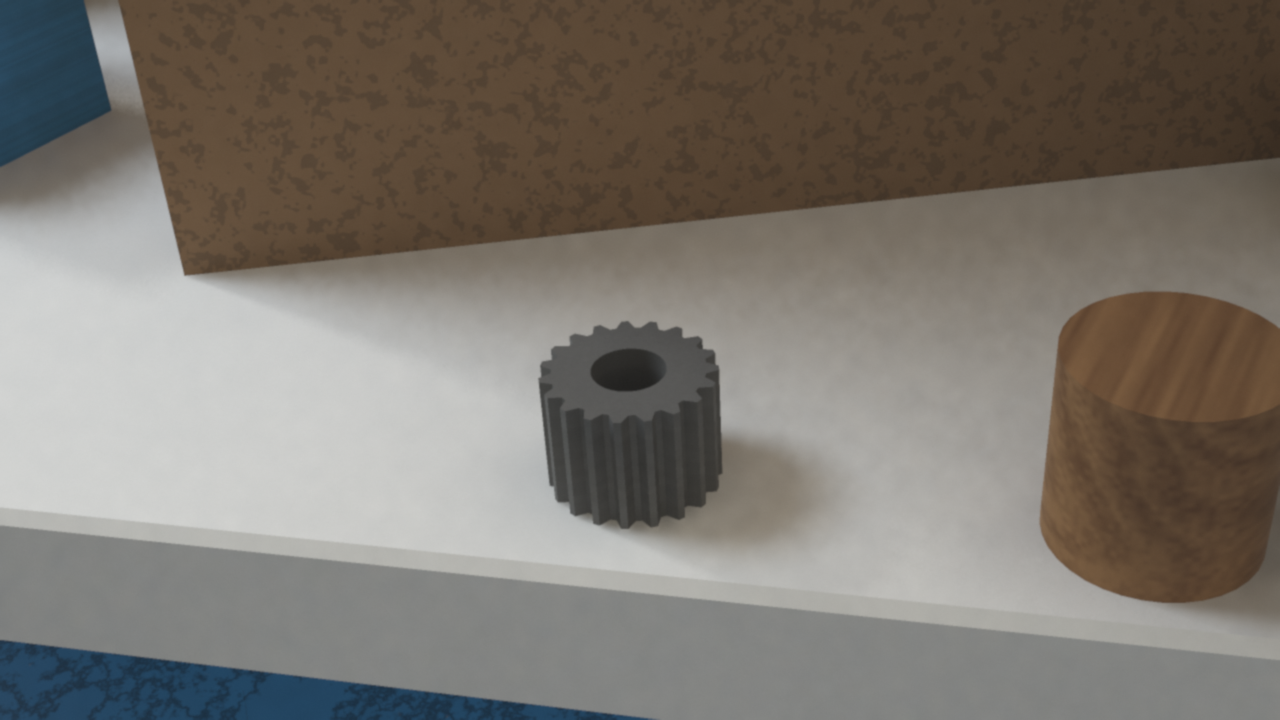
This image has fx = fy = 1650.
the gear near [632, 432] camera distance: 9.6 inches
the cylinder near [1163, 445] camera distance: 8.5 inches
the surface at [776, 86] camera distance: 12.4 inches
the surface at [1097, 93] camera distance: 12.8 inches
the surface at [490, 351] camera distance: 11.6 inches
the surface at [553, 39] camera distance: 12.0 inches
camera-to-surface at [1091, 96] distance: 12.8 inches
